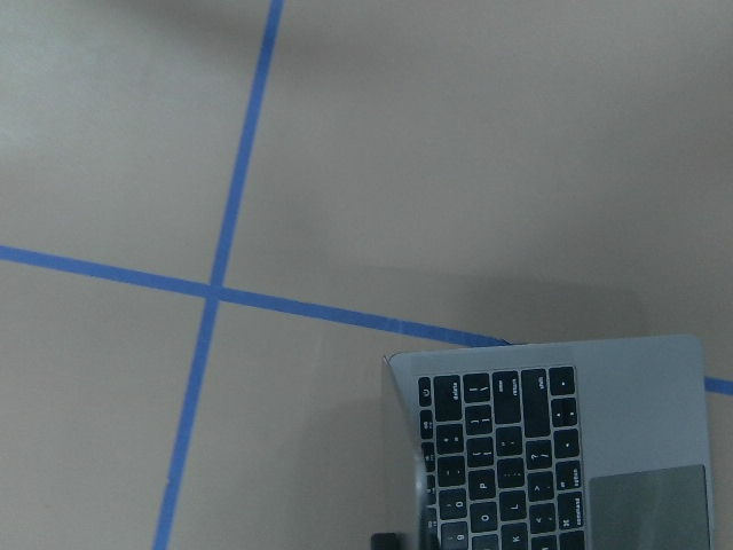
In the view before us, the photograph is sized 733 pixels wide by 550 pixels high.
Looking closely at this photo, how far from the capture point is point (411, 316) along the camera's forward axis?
0.380m

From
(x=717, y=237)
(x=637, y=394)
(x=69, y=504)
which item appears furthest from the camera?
(x=717, y=237)

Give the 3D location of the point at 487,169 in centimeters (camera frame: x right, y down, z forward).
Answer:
(9.0, -8.1, 39.6)

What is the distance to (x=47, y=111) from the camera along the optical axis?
15.68 inches

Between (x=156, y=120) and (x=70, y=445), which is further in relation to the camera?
(x=156, y=120)

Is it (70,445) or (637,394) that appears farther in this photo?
(70,445)

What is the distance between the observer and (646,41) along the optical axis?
418 millimetres

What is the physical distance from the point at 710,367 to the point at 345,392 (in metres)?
0.261

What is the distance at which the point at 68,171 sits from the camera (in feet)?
1.283

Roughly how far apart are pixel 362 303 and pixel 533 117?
19.2 cm

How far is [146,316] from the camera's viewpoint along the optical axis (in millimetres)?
377

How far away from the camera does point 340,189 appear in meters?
0.392

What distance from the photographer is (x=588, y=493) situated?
0.986 feet

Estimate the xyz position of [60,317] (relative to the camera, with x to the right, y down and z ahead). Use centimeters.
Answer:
(-21.6, 2.9, 37.5)

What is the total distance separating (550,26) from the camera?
41.7cm

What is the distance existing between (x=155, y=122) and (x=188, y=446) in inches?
9.36

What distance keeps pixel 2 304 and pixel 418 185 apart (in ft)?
1.015

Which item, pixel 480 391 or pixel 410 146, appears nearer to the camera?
pixel 480 391

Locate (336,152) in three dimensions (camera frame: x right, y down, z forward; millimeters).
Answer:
(-23, -93, 397)

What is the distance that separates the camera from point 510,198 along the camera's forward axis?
0.393 metres

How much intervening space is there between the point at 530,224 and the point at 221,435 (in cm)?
26.7

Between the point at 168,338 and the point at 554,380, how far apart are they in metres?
0.258

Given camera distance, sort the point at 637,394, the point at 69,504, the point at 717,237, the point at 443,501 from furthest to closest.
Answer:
the point at 717,237
the point at 69,504
the point at 637,394
the point at 443,501
